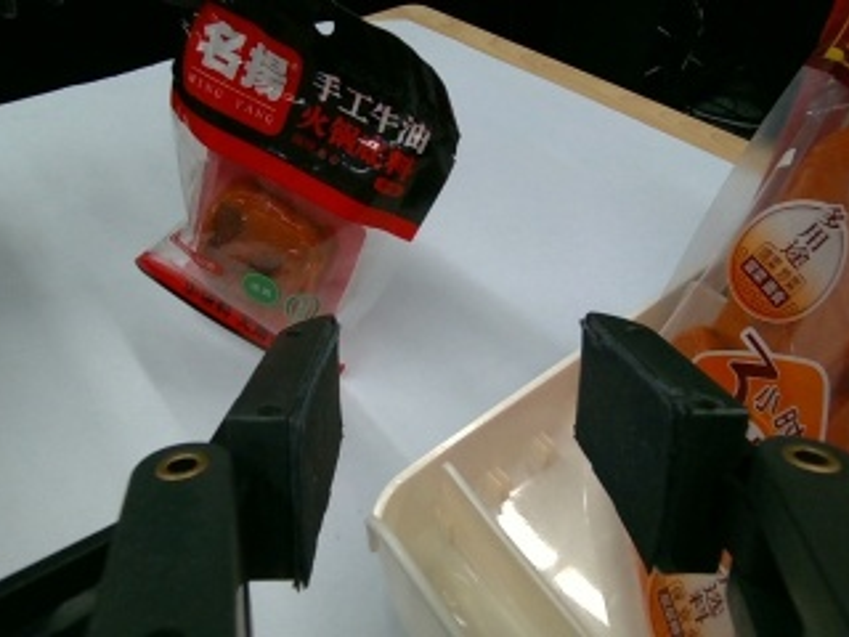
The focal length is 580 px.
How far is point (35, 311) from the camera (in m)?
0.314
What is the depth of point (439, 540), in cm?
20.7
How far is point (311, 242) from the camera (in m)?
0.236
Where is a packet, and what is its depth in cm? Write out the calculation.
Pixel: (317, 136)
Edge pixels: (172, 109), (411, 236)
Size in pixels = sqrt((411 - 172)^2 + (236 - 109)^2) = 271 px
Real size: about 10.3 cm
Depth = focal length * real size / size in pixels = 580 * 10.3 / 271 = 22.0 cm
